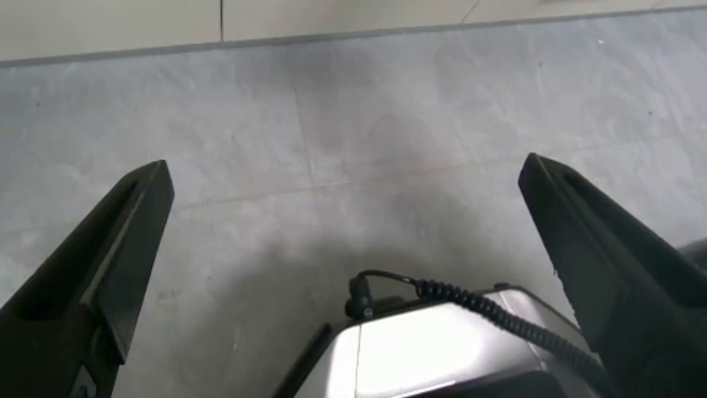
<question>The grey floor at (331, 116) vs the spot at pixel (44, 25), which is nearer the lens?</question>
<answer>The spot at pixel (44, 25) is closer to the camera.</answer>
